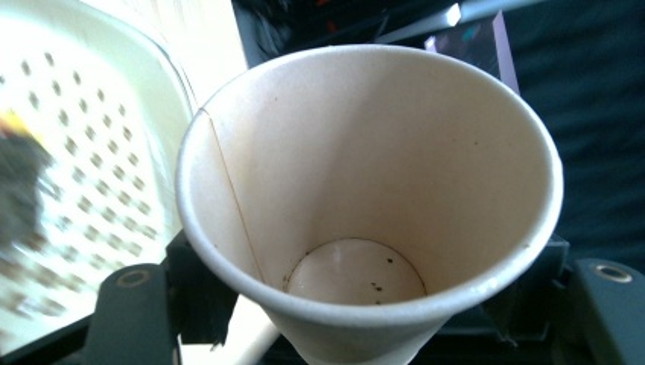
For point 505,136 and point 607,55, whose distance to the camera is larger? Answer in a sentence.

Comparing point 505,136 with point 607,55, the object at greater depth is point 607,55.

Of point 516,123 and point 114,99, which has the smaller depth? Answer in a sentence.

Of point 516,123 and point 114,99, the lower depth value goes to point 516,123.

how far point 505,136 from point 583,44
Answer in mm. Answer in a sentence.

Measured point to point, point 505,136 and point 583,44 are 1787 mm apart.

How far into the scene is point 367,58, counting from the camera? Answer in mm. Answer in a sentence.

The camera sees point 367,58 at a depth of 92 mm.

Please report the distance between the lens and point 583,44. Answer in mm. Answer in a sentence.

The z-distance from the camera to point 583,44 is 1390 mm.

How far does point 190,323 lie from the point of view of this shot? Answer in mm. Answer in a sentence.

The photo places point 190,323 at a depth of 73 mm.

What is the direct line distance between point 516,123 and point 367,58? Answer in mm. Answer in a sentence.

The straight-line distance between point 516,123 and point 367,58 is 42 mm.

